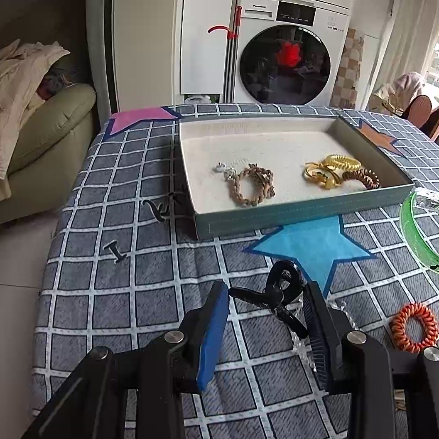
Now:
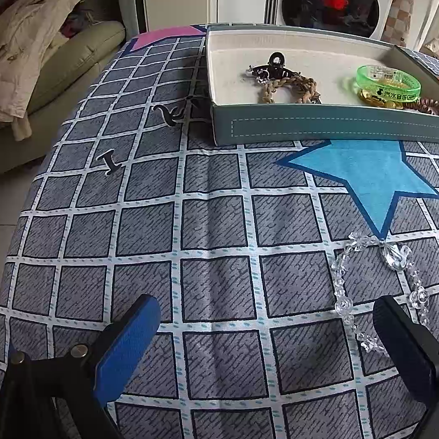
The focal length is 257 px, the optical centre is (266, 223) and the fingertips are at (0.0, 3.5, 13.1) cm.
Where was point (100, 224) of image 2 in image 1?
[119, 303]
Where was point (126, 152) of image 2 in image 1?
[128, 243]
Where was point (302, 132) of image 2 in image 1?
[261, 224]
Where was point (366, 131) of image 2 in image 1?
[311, 215]
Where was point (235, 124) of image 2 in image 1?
[211, 225]
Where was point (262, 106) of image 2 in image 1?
[231, 211]
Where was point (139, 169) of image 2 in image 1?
[142, 259]
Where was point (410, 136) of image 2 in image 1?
[348, 210]
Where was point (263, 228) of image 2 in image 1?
[239, 300]
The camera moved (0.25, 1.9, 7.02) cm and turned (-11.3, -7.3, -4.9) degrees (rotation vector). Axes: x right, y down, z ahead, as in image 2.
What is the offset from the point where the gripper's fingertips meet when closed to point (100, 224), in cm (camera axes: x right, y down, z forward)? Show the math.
Same point in image 1: (119, 303)
Lens distortion: large, but it mostly cancels out here
With the camera's turn undone = (119, 303) rotated by (11.3, 7.3, 4.9) degrees = (160, 237)
Disparity in x = 160 - 100 = 60 px
Pixels from centre = 160 - 266 = -106 px
Depth = (focal length * move right - pixels from centre * move ahead) / disparity = (257 * 0.25 - (-106) * 7.02) / 60 = (64.25 - (-744.12)) / 60 = 808.37 / 60 = 13.5 cm
Right of the camera ~ -10.2 cm
Down from the camera ~ 0.1 cm
Offset = (right, down, depth) - fingertips = (-10.2, 0.1, 13.5) - (0.0, 3.5, 13.1) = (-10.2, -3.4, 0.4) cm
Would closing now pinch that exact spot? no
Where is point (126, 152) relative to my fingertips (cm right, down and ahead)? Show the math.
Same point in image 1: (128, 243)
Lens distortion: large, but it mostly cancels out here
With the camera's turn undone = (128, 243) rotated by (11.3, 7.3, 4.9) degrees = (168, 182)
Disparity in x = 168 - 126 = 42 px
Pixels from centre = 168 - 266 = -98 px
Depth = (focal length * move right - pixels from centre * move ahead) / disparity = (257 * 0.25 - (-98) * 7.02) / 42 = (64.25 - (-687.96)) / 42 = 752.21 / 42 = 17.9 cm
Right of the camera ~ -11.2 cm
Down from the camera ~ -5.7 cm
Offset = (right, down, depth) - fingertips = (-11.2, -5.7, 17.9) - (0.0, 3.5, 13.1) = (-11.2, -9.2, 4.8) cm
Would closing now pinch that exact spot? no
